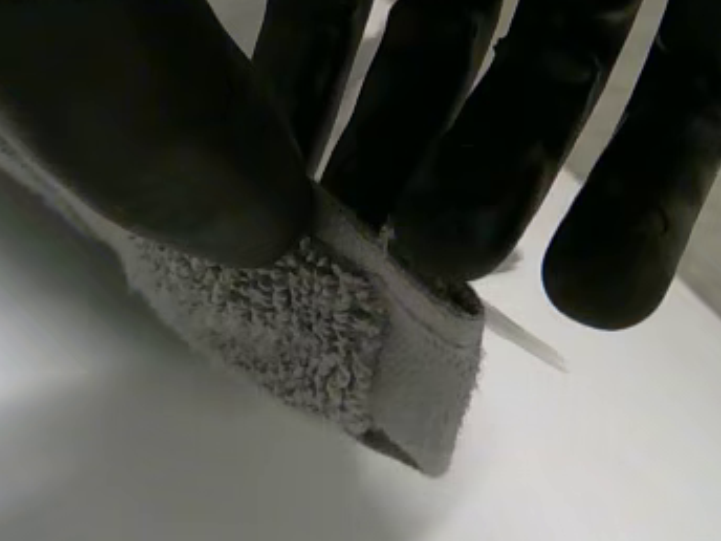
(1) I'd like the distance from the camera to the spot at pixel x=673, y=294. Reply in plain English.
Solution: Looking through the camera, the spot at pixel x=673, y=294 is about 58.6 centimetres away.
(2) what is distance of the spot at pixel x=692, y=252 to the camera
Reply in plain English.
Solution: The spot at pixel x=692, y=252 has a depth from the camera of 61.2 centimetres.
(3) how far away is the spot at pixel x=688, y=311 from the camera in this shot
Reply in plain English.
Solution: The spot at pixel x=688, y=311 sits 57.8 centimetres from the camera.
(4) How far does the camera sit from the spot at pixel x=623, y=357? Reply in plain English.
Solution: The range from the camera to the spot at pixel x=623, y=357 is 45.3 centimetres.
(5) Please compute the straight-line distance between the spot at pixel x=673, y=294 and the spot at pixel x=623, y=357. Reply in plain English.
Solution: The estimated distance from the spot at pixel x=623, y=357 to the spot at pixel x=673, y=294 is 15.6 centimetres.
